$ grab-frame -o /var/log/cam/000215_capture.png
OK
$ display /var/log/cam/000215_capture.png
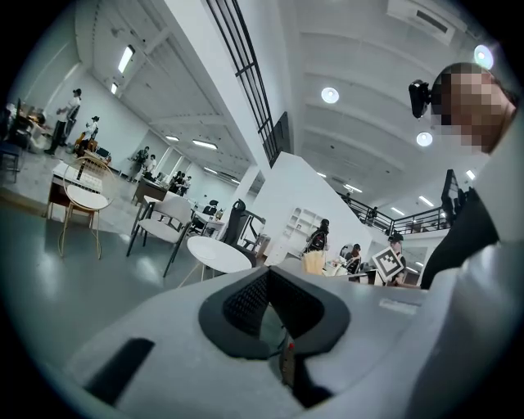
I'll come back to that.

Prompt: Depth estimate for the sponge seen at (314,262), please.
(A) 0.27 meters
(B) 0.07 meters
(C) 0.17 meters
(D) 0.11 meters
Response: A

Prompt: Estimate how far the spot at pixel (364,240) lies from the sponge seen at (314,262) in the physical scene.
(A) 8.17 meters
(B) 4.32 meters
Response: B

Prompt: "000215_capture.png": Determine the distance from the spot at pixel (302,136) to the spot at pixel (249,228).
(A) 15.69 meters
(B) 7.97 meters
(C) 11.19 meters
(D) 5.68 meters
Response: D

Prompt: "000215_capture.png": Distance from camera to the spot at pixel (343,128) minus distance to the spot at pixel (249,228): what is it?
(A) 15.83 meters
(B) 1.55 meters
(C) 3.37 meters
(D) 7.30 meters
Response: B

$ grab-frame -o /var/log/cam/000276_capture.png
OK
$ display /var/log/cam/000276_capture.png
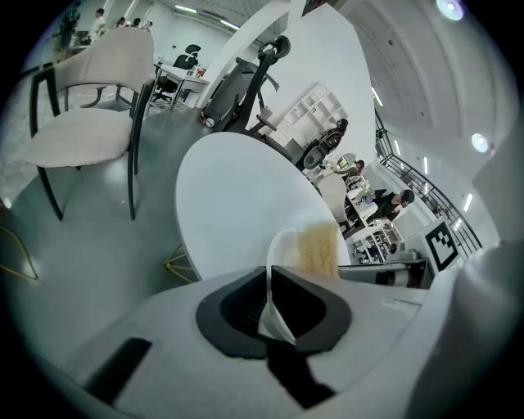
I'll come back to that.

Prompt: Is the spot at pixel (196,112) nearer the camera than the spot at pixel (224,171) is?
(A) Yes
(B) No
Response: B

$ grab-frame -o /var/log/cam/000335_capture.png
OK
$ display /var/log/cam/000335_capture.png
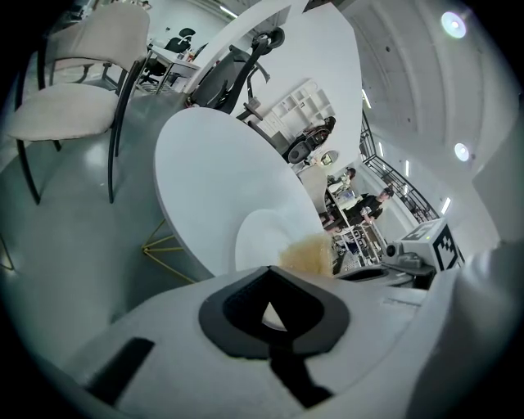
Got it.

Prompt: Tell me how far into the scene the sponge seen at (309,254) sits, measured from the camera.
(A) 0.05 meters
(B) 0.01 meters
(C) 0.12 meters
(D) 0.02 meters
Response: C

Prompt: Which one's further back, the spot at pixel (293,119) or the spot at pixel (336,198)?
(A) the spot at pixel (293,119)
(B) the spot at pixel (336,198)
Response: A

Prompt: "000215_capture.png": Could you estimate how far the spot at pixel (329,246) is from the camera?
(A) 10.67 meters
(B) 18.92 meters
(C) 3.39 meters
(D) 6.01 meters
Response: C

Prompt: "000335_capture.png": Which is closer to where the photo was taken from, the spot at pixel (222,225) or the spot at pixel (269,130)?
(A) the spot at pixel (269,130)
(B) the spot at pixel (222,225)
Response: B

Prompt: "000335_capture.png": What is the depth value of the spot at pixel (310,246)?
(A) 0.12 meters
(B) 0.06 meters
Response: A

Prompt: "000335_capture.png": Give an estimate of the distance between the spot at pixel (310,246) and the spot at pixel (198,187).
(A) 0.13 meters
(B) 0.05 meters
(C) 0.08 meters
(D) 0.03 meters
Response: A

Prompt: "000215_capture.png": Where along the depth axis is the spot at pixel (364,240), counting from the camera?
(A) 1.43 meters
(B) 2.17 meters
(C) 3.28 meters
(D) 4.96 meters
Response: C

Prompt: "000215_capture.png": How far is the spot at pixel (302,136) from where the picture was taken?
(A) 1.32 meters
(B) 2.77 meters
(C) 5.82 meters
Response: C

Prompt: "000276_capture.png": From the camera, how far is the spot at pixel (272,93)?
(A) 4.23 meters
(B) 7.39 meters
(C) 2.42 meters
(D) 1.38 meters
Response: D

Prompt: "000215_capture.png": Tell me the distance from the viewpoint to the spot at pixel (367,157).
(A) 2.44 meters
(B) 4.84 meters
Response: B

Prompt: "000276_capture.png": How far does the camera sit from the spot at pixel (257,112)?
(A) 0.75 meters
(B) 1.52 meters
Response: B

